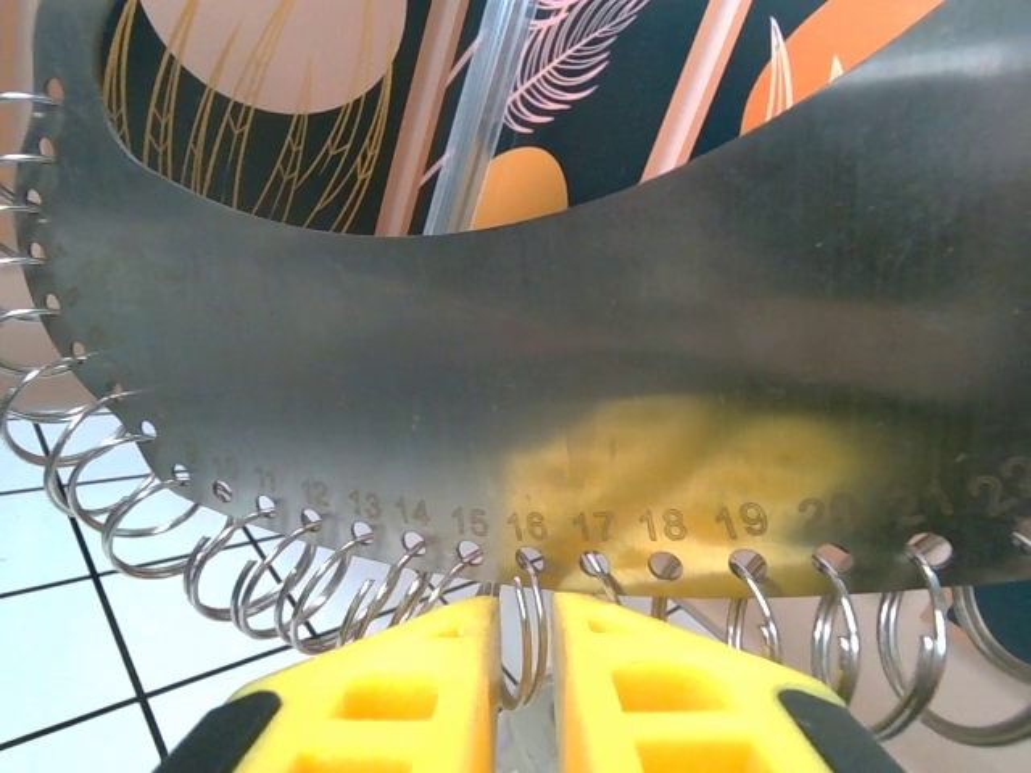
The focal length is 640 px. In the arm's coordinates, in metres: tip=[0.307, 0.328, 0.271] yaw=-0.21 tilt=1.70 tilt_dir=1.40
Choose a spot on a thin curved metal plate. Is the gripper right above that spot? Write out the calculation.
Thin curved metal plate: at (761, 350)
Where the gripper would land: (529, 628)
Offset right in the picture ≈ 0.012 m
Offset up in the picture ≈ -0.007 m, after correcting for the viewing angle (in raw pixels, the point is above the landing spot)
Picture right, in the arm's axes = (cos(yaw), sin(yaw)) = (cos(-0.21), sin(-0.21)) = (0.978, -0.208)
Picture up, in the arm's axes = (-sin(yaw), cos(yaw)) = (0.208, 0.978)
Move = offset right * picture right + offset up * picture up = 0.012 * (0.978, -0.208) + (-0.007) * (0.208, 0.978) = (0.010, -0.009) m
Goal = tip + move = (0.307, 0.328) + (0.010, -0.009) = (0.317, 0.319) m
Distance to move = sqrt(0.010^2 + (-0.009)^2) = 0.013 m
Lined up (within 0.02 m)? 0.013 < 0.02, so yes
